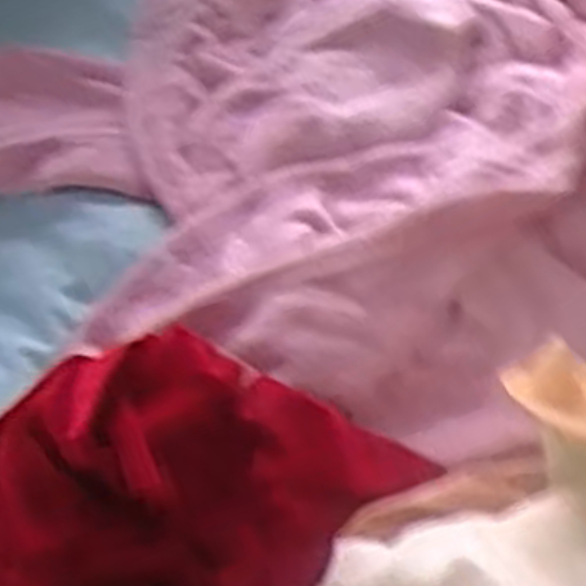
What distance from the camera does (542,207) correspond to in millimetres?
675

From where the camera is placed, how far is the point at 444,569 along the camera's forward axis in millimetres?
525

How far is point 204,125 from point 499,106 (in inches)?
8.48

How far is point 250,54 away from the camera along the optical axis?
904mm

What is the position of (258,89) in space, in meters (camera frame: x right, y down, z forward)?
(-0.025, -0.147, 0.862)

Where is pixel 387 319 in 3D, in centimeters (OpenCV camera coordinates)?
(5.4, 1.5, 68.1)

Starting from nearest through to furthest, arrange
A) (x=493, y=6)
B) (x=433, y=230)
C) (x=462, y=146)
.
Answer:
(x=433, y=230) < (x=462, y=146) < (x=493, y=6)

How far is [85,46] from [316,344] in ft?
1.309

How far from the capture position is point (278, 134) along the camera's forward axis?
83.4 centimetres

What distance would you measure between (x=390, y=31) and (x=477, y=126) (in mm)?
125

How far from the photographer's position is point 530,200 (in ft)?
2.218

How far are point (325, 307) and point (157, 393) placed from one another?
0.112m

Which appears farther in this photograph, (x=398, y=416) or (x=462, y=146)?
(x=462, y=146)

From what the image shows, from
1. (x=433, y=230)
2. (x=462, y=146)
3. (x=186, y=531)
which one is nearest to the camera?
(x=186, y=531)

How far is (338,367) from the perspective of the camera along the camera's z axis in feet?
2.221

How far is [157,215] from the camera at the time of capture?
2.643ft

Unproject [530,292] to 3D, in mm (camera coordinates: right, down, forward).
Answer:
(135, 0, 672)

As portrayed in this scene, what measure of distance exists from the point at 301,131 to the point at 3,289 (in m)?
0.225

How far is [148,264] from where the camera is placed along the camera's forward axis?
776 mm

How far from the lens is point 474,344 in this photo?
2.201ft

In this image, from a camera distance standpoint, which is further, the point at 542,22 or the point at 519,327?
the point at 542,22

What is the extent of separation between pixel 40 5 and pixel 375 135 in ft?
1.107
